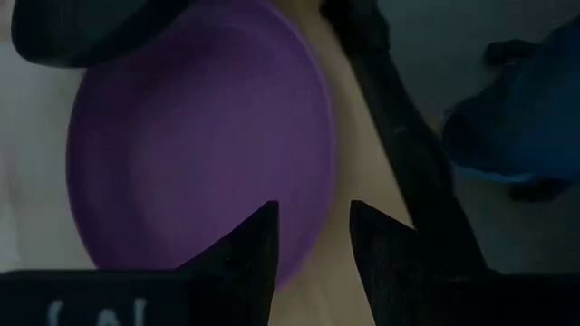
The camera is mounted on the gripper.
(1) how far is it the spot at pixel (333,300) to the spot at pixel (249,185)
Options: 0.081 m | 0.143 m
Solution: 0.081 m
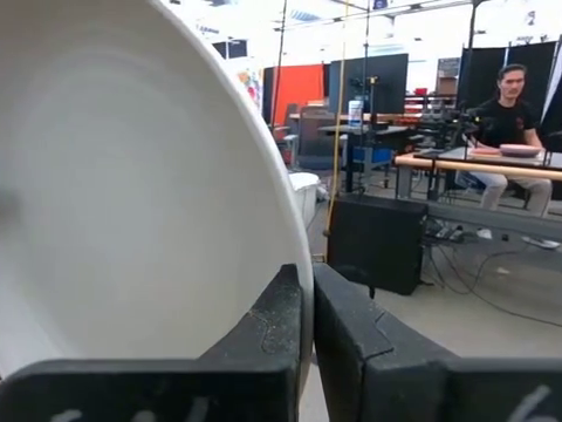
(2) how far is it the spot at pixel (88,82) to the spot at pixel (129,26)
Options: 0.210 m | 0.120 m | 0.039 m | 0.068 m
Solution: 0.039 m
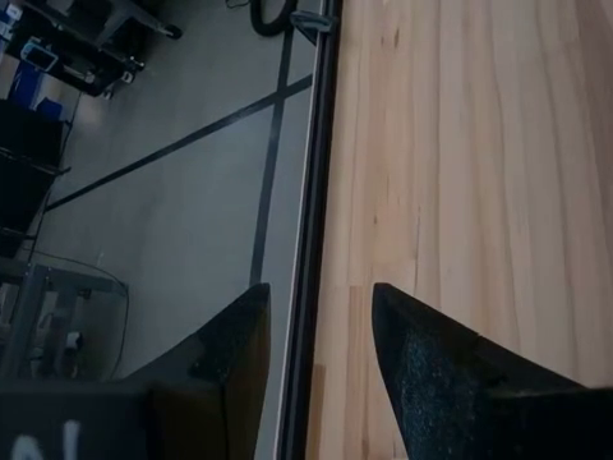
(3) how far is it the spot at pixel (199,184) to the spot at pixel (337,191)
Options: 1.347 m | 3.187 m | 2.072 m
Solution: 2.072 m
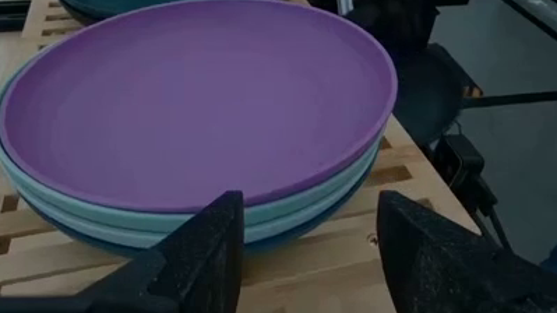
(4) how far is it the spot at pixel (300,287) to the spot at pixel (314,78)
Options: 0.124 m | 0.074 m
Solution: 0.124 m
